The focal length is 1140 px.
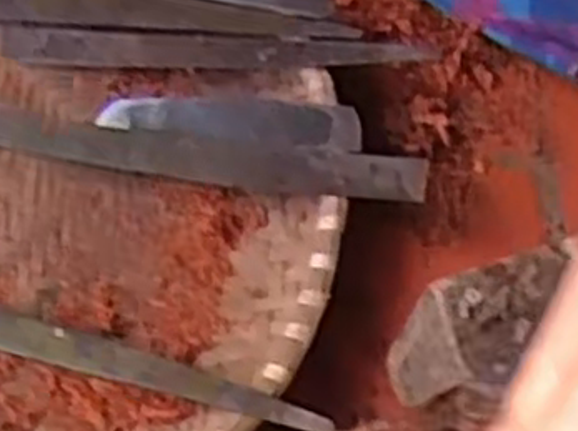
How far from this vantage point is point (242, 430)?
1.374ft

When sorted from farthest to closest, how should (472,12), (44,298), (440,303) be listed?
1. (472,12)
2. (44,298)
3. (440,303)

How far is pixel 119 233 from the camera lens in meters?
0.479

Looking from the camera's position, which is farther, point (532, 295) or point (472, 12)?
point (472, 12)

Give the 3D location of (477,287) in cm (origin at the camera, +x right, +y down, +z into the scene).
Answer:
(6.5, 2.4, 39.8)

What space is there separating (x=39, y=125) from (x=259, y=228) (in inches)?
4.15

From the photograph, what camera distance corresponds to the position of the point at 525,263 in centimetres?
40.2

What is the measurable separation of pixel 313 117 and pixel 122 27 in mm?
99

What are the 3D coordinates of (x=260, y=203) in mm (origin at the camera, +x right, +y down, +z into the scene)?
(-12, -5, 483)

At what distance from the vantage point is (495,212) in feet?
1.654

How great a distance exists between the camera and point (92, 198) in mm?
484

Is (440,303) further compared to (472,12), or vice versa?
(472,12)

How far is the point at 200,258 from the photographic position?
1.556 feet

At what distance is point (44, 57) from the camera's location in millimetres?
508

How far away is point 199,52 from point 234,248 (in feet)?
0.301

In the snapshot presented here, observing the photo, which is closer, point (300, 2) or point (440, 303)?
point (440, 303)

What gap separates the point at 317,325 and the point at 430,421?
15.8 centimetres

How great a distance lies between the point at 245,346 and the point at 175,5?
0.533 ft

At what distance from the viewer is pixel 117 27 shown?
0.509 m

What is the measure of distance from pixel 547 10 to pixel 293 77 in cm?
11.1

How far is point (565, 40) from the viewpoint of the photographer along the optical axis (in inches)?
19.40

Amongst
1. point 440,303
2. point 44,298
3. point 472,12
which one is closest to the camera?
point 440,303

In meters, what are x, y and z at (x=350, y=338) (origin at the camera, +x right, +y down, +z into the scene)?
(0.024, 0.049, 0.458)
